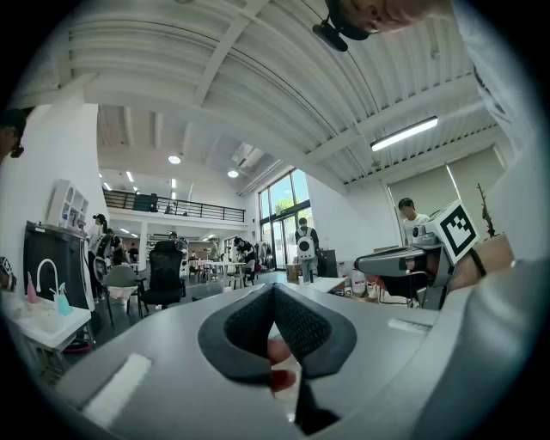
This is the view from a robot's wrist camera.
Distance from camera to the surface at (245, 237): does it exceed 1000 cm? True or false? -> false
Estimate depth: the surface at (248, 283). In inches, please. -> Estimated at 138 in.
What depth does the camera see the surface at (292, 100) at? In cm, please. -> Around 123 cm.
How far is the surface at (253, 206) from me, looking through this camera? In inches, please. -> Approximately 289 in.
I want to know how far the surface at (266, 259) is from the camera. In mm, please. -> Somewhere near 5846 mm.
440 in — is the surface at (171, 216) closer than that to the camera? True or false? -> true
